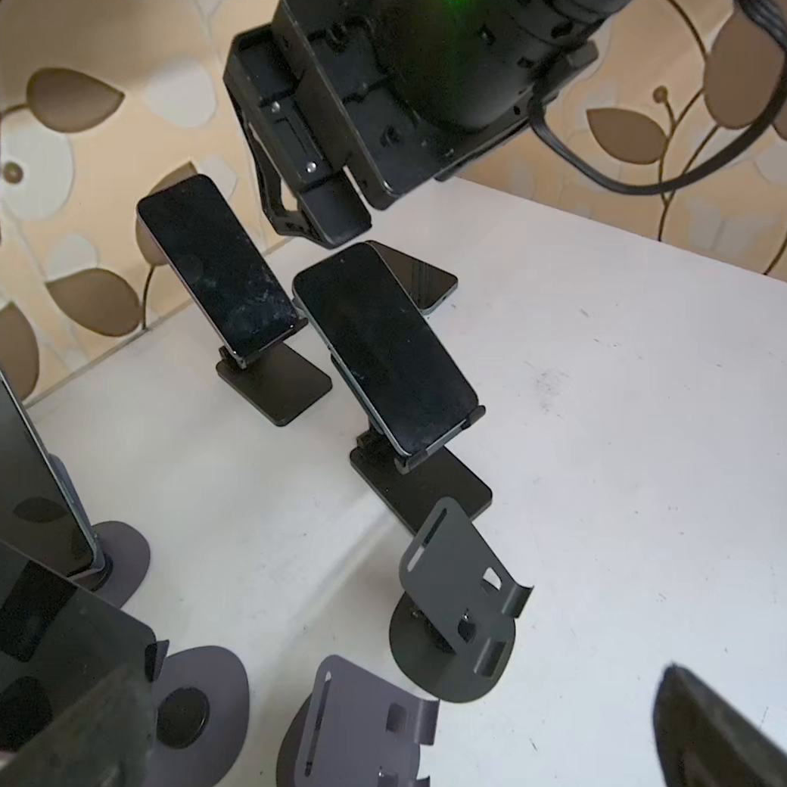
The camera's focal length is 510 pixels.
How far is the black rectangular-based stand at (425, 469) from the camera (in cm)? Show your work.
True span ≈ 6.9 cm
Endpoints: (388, 506), (447, 448)
Span in the image = sqrt((447 - 388)^2 + (506 - 448)^2) = 83 px
Distance from the camera = focal length * true span / span in the image = 510 * 6.9 / 83 = 42.4 cm
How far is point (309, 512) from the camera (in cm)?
42.0
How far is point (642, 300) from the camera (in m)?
0.559
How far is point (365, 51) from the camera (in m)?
0.166
